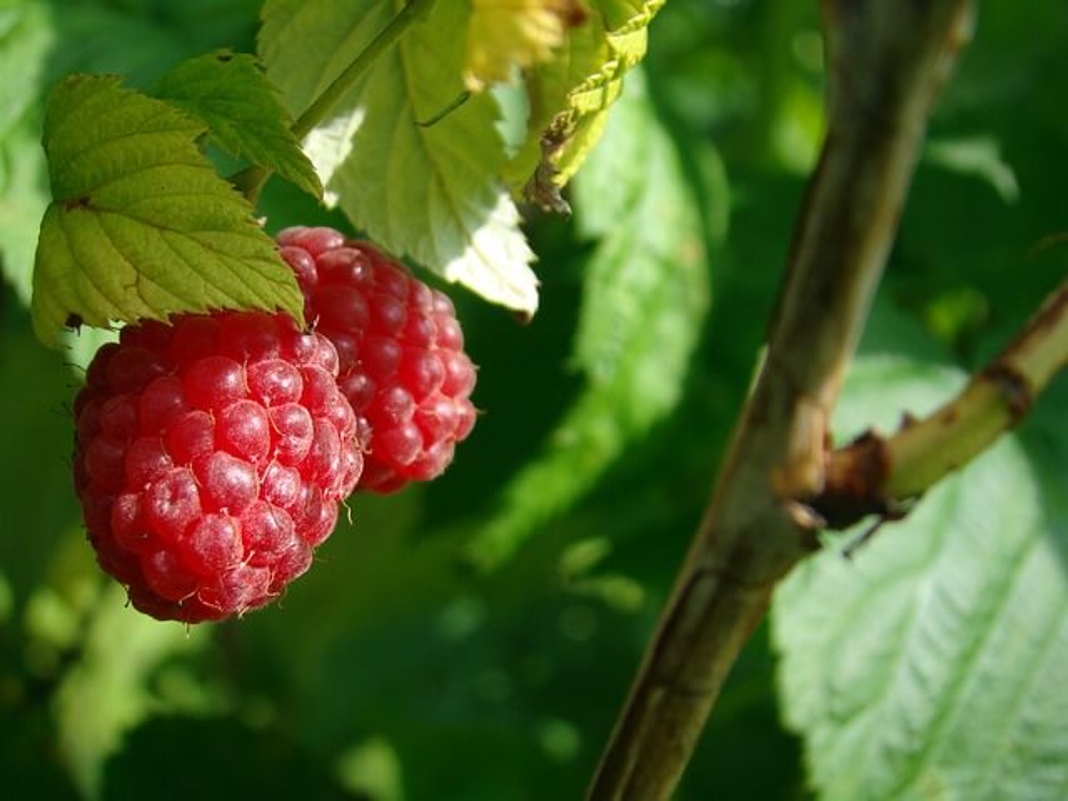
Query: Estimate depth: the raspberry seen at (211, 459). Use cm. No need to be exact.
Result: It's about 15 cm away.
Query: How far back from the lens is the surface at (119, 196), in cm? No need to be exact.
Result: I'd say 15 cm.
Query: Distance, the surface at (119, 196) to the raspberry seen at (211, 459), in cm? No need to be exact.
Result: The distance is about 2 cm.
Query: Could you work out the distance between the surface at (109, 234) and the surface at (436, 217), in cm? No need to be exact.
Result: The distance is about 3 cm.
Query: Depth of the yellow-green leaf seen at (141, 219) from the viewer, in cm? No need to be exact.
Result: Approximately 15 cm.
